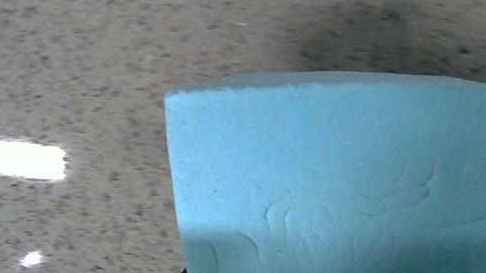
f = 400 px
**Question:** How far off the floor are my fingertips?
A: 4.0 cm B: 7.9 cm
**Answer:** A: 4.0 cm

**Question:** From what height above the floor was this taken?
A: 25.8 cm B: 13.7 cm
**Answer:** B: 13.7 cm

